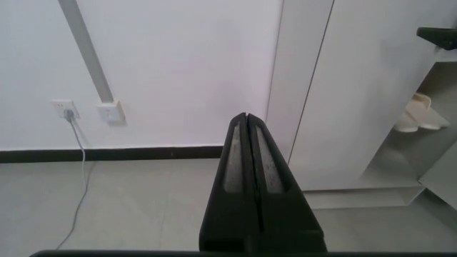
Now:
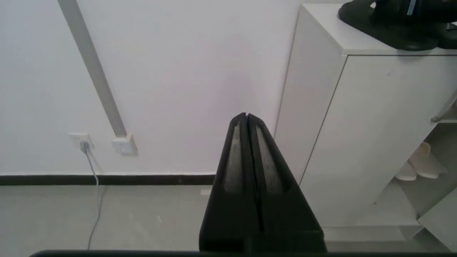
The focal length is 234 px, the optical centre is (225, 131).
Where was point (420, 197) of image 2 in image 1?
[420, 155]
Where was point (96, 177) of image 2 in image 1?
[83, 151]
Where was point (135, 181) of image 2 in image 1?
[124, 156]
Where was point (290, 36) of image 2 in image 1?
out of view
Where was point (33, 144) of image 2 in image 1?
[13, 113]
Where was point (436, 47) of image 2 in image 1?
out of view
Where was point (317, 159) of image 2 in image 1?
[313, 98]
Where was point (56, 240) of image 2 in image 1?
[39, 216]
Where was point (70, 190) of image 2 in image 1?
[55, 167]
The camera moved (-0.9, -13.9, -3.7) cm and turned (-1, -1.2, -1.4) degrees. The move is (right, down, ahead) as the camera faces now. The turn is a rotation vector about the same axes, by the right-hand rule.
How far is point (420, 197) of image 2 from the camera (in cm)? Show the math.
Match in image 1: (420, 155)
Lens distortion: too large to triangulate
Depth ~ 76.7 cm
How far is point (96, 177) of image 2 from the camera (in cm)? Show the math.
Match in image 1: (83, 151)
Lens distortion: small
Corrected for the turn = (83, 151) rotated by (1, 1.2, 1.4) degrees = (89, 143)
Parallax in y = 143 - 177 = -34 px
Pixels from centre = 143 - 131 = 12 px
Depth = (focal length * move down - pixels from centre * move ahead) / parallax = (234 * (-13.9) - 12 * (-3.7)) / (-34) = (-3252.6 - (-44.4)) / (-34) = -3208.2 / (-34) = 94.4 cm
